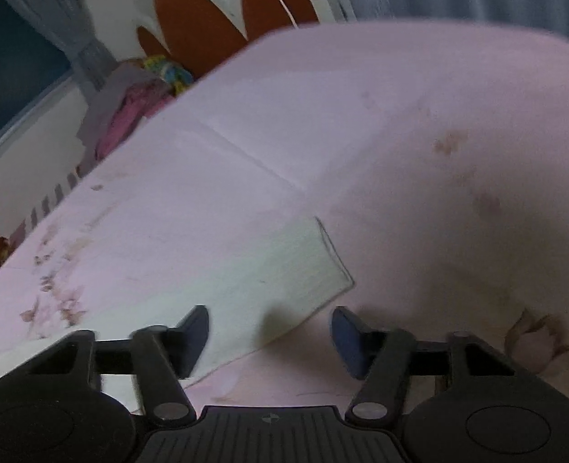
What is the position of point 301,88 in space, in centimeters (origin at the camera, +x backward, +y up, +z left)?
(-39.2, 17.7, -2.2)

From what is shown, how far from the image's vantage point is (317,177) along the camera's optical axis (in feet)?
0.899

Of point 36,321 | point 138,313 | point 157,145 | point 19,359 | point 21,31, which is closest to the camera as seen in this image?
point 138,313

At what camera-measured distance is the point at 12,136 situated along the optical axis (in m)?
1.336

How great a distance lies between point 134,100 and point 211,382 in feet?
4.105

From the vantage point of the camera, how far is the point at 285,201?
27.0 cm

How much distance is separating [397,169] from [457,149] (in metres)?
0.053

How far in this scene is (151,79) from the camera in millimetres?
1158

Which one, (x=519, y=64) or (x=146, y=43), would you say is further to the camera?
(x=146, y=43)

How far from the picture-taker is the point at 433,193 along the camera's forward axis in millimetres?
218

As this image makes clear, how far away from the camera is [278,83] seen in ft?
1.409

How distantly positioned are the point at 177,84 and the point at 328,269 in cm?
124.6

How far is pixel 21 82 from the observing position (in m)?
1.278

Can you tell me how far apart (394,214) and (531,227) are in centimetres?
9.5

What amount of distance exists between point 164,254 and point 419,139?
0.242 metres

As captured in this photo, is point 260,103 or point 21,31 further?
point 21,31

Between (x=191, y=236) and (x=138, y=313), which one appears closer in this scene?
(x=138, y=313)

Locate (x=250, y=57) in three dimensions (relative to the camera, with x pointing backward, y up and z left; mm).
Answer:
(-572, 326, 61)

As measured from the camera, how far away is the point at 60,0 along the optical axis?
3.722 feet

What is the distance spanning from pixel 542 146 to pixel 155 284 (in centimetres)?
33.8

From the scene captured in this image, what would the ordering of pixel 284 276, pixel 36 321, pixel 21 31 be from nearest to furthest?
pixel 284 276 → pixel 36 321 → pixel 21 31

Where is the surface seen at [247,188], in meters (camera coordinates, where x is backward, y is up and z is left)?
(-0.305, 0.039, 0.034)

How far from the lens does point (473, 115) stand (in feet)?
0.815
